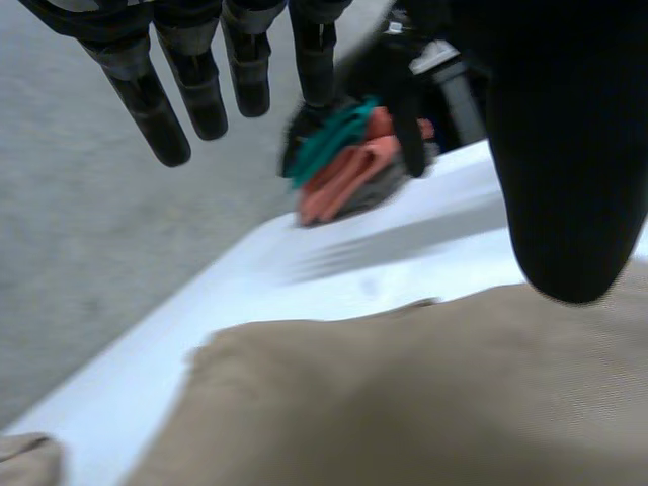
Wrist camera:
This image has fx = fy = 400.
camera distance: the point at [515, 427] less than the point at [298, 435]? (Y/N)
Y.

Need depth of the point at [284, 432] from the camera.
0.228 metres.

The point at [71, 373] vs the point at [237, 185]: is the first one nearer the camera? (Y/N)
Y.

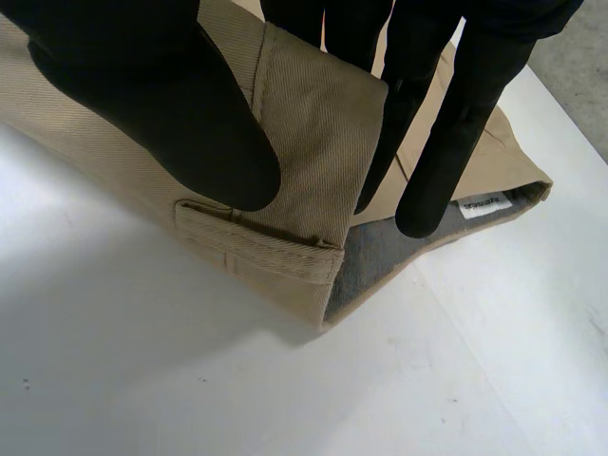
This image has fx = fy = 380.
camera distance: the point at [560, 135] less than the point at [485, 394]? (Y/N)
N.

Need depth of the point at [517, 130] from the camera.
0.422 metres.

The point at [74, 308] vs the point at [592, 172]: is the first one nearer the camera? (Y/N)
Y.

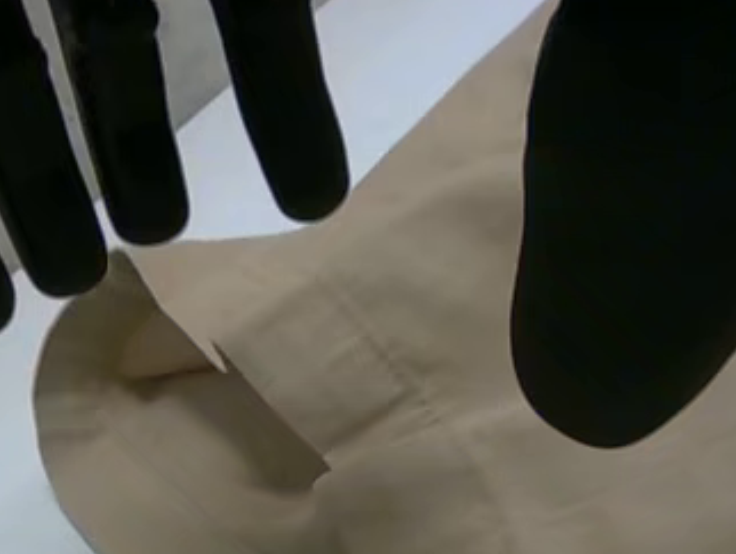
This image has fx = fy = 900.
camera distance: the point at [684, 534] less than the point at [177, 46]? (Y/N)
Y.

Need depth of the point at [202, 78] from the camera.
0.715 metres.

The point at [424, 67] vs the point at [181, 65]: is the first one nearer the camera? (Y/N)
Y.

